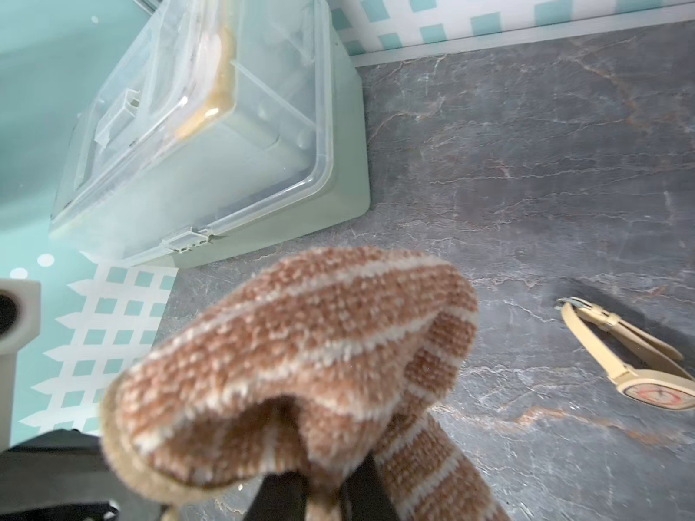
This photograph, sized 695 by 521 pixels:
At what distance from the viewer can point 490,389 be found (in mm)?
264

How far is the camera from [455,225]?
30.8cm

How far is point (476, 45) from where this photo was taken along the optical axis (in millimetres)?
336

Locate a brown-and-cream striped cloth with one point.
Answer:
(297, 344)

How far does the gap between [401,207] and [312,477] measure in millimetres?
309

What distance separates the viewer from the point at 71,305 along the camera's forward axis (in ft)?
1.608

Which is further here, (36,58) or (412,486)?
(36,58)

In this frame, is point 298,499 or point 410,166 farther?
point 410,166

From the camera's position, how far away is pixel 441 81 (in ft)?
1.151

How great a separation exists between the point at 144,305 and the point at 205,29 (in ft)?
1.797

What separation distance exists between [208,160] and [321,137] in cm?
10.6

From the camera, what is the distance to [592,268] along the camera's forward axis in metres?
0.244

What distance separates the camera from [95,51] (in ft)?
1.354

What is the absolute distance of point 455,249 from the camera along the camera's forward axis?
30.3 cm

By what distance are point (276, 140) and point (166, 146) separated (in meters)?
0.091

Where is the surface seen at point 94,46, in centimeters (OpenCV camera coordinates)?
(-39.5, -31.1, 41.0)

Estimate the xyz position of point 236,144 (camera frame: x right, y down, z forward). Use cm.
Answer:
(-9.2, -8.9, 23.1)

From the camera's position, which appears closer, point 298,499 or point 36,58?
point 298,499
